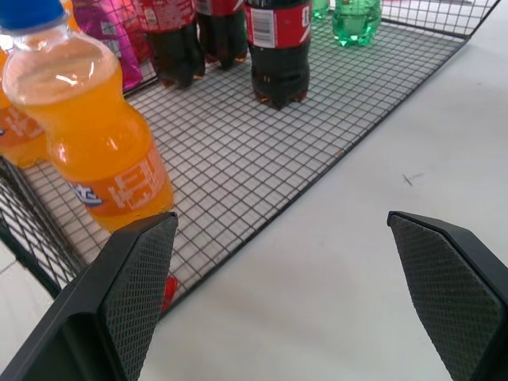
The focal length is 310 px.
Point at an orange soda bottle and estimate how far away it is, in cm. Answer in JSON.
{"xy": [91, 135], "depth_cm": 17.0}
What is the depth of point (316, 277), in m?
0.193
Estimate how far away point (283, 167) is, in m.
0.266
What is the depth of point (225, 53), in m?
0.378
